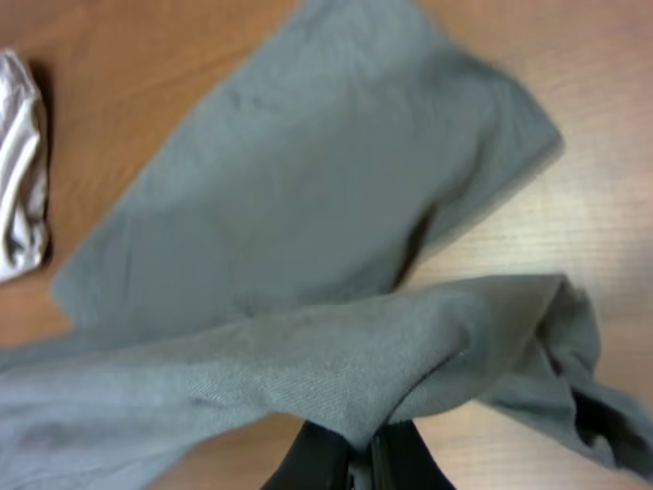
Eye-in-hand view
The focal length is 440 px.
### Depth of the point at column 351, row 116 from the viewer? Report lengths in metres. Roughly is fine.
Close to 0.40m.

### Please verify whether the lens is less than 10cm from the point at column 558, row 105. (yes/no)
no

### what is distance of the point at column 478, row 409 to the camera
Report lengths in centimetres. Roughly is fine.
I'd say 33cm.

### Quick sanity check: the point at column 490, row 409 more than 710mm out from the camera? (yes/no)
no

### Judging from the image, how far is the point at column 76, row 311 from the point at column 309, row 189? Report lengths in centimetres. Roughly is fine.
Around 35cm, point to point.

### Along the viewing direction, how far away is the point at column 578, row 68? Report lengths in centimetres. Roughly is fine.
I'd say 31cm.

